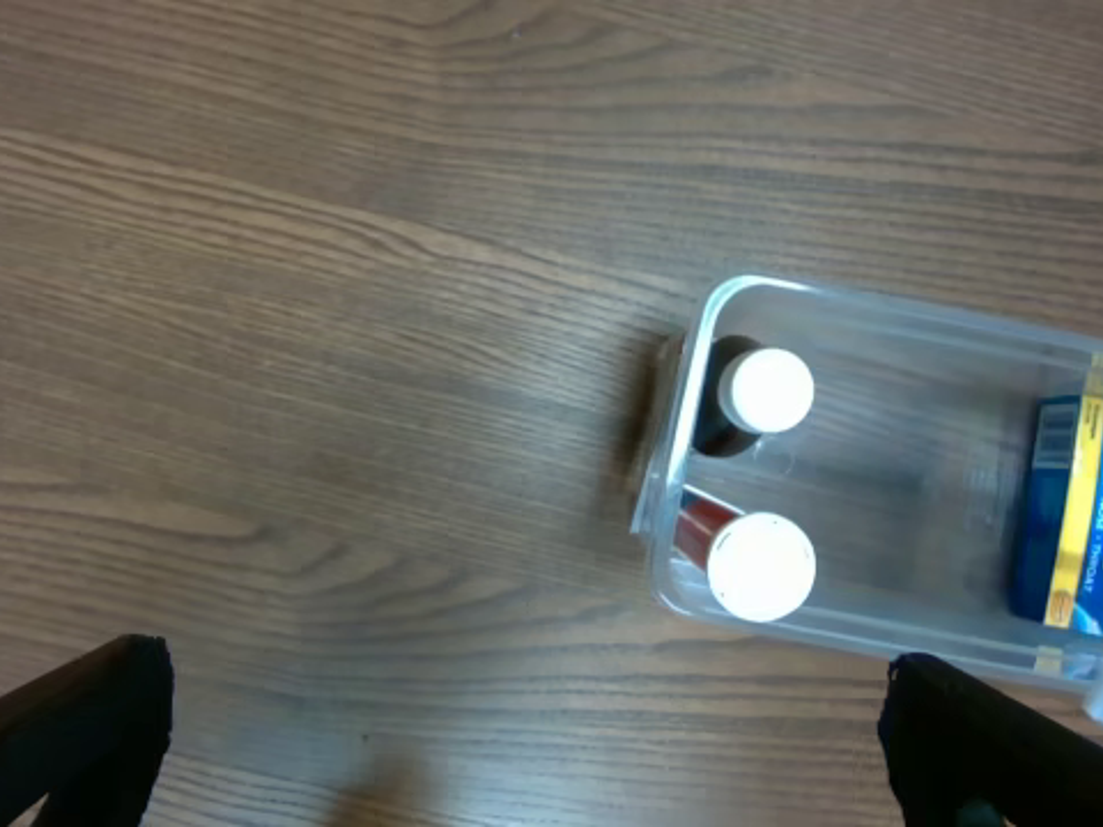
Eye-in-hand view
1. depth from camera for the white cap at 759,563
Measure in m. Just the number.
0.231
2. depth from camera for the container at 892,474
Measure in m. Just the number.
0.379
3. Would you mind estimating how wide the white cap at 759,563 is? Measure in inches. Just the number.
1.3
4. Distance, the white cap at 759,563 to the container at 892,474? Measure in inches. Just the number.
7.4
